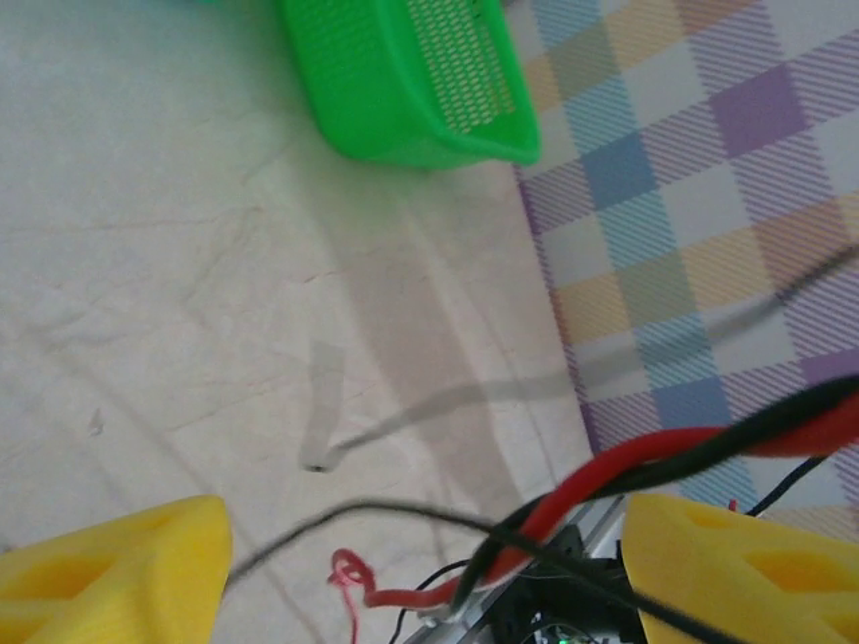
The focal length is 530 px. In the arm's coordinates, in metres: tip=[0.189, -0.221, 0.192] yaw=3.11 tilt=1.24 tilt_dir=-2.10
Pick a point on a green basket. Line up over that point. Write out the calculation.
Green basket: pixel (373, 83)
Spot straight below the gripper: (12, 577)
Gap right in the image ≈ 0.077 m
Gap up in the image ≈ 0.291 m
Image right, in the arm's axes = (cos(yaw), sin(yaw)) = (cos(3.11), sin(3.11)) = (-1.000, 0.032)
Image up, in the arm's axes = (-sin(yaw), cos(yaw)) = (-0.032, -1.000)
Move = gap right × image right + gap up × image up = 0.077 × (-1.000, 0.032) + 0.291 × (-0.032, -1.000) = (-0.086, -0.289) m
New position = tip + move = (0.189, -0.221) + (-0.086, -0.289) = (0.103, -0.510) m
Distance to move = √((-0.086)² + (-0.289)²) = 0.302 m
Lined up before the move (within 0.02 m)? 0.302 ≥ 0.02, so no
